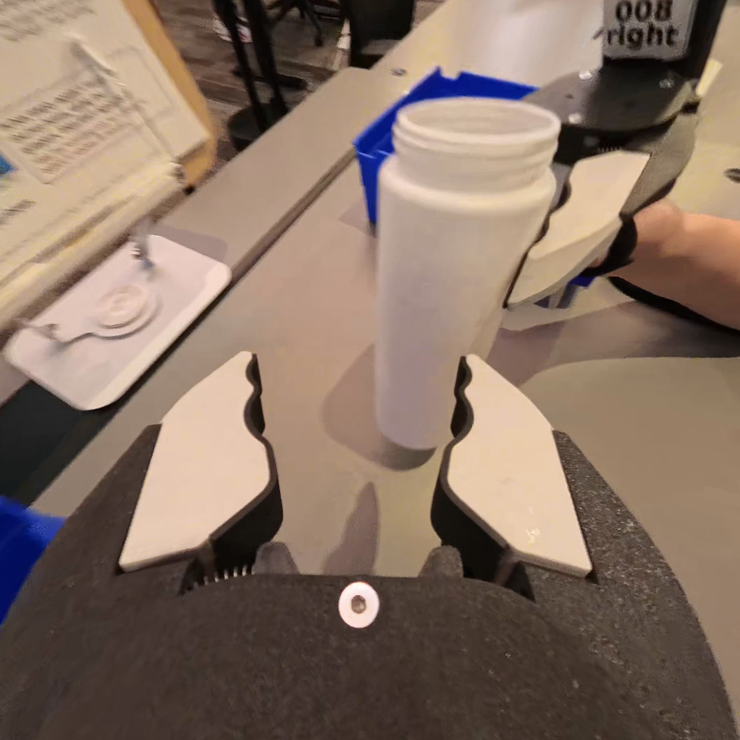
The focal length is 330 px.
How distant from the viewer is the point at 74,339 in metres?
0.371

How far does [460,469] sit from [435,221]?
0.311 feet

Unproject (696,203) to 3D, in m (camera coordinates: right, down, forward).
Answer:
(0.441, -0.226, 0.461)

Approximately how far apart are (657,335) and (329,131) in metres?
0.573

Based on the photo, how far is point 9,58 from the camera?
208 millimetres

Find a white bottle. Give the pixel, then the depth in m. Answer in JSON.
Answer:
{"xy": [441, 252], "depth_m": 0.136}

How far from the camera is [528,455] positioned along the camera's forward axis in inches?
3.22

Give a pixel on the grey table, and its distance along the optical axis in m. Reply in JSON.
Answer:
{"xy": [301, 286], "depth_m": 0.408}

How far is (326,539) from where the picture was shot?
0.277 meters

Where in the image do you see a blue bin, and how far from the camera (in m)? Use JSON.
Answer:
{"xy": [437, 90], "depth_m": 0.468}

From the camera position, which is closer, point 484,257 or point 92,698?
point 92,698

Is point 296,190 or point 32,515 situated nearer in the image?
point 32,515

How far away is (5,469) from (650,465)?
600 millimetres

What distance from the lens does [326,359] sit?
0.359m

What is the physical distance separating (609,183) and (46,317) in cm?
54.2

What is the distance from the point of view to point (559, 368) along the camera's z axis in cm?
34.9

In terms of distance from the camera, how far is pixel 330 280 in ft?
1.351

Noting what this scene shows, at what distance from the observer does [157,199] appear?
276 millimetres

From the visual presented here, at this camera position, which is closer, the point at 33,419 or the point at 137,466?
the point at 137,466

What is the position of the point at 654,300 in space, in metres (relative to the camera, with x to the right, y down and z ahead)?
(0.316, -0.078, 0.378)
